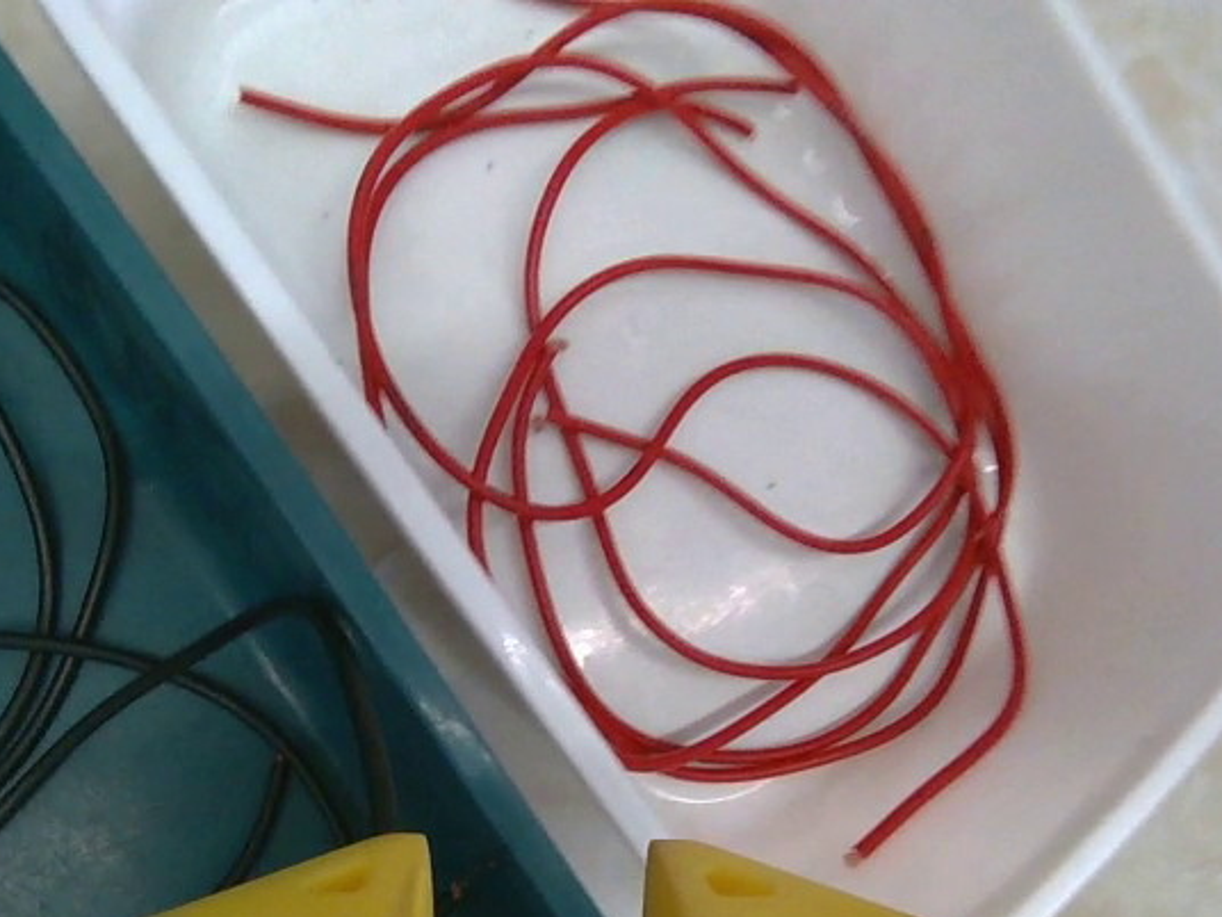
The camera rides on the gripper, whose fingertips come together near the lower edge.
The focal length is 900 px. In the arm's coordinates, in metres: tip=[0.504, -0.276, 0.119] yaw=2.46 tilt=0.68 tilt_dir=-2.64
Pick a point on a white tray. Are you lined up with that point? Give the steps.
White tray: pixel (1131, 352)
Going straight down, the gripper lands at: (468, 839)
Gap right in the image ≈ 0.148 m
Gap up in the image ≈ 0.096 m
Image right, in the arm's axes = (cos(yaw), sin(yaw)) = (cos(2.46), sin(2.46)) = (-0.777, 0.630)
Image up, in the arm's axes = (-sin(yaw), cos(yaw)) = (-0.630, -0.777)
Move = gap right * image right + gap up * image up = 0.148 * (-0.777, 0.630) + 0.096 * (-0.630, -0.777) = (-0.175, 0.019) m
Goal = tip + move = (0.504, -0.276) + (-0.175, 0.019) = (0.329, -0.257) m
Length of the move = sqrt((-0.175)^2 + 0.019^2) = 0.176 m
Lined up (within 0.02 m)? 0.176 >= 0.02, so no
